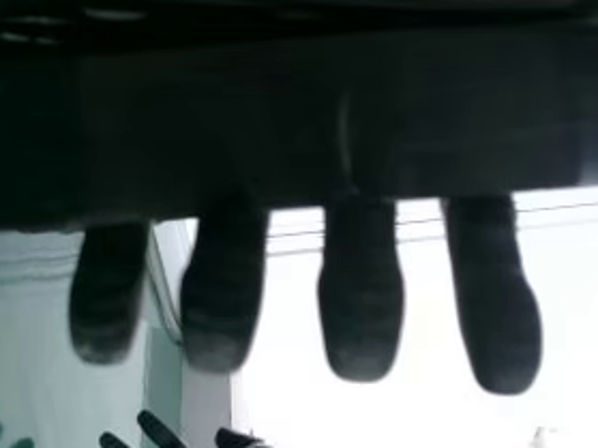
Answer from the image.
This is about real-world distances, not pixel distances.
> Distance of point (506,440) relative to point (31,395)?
90.7 cm
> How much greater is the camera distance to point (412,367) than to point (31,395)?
67.1 cm
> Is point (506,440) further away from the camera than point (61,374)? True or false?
true
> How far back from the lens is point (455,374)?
100.9 cm
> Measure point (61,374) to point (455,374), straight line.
72.2 cm
